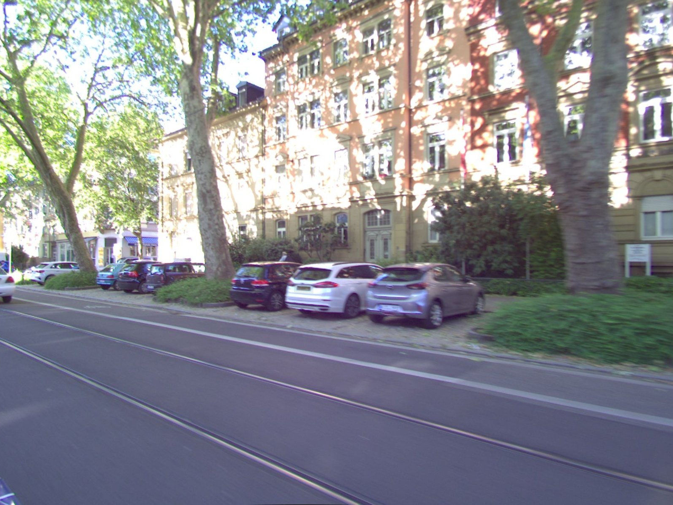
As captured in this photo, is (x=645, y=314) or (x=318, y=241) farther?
(x=318, y=241)

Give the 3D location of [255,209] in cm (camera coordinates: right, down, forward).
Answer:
(-585, -303, 2980)

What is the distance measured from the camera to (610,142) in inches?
298

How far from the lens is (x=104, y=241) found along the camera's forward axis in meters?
46.6

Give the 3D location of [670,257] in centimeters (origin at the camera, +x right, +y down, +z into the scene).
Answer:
(1204, 17, 1617)

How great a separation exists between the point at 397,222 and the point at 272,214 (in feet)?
33.2

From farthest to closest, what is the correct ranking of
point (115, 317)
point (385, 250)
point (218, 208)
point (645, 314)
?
1. point (385, 250)
2. point (218, 208)
3. point (115, 317)
4. point (645, 314)

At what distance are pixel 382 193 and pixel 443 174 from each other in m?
3.30

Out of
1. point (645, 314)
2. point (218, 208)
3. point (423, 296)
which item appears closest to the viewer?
point (645, 314)

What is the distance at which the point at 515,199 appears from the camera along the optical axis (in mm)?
15530

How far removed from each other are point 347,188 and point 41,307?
16.1 metres

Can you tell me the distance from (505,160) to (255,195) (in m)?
17.1

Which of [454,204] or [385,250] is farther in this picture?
[385,250]

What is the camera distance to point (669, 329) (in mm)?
6608

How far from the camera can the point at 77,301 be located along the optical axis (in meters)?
16.5

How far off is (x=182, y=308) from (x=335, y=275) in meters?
5.88

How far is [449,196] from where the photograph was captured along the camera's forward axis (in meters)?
17.9

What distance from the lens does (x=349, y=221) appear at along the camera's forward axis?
24.3 meters

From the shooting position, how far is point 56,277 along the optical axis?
2204 cm

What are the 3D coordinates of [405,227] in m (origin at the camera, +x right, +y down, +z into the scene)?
(3.57, -1.27, 22.24)

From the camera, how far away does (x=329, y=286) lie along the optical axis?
10.7m

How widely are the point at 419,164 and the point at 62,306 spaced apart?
1749 cm
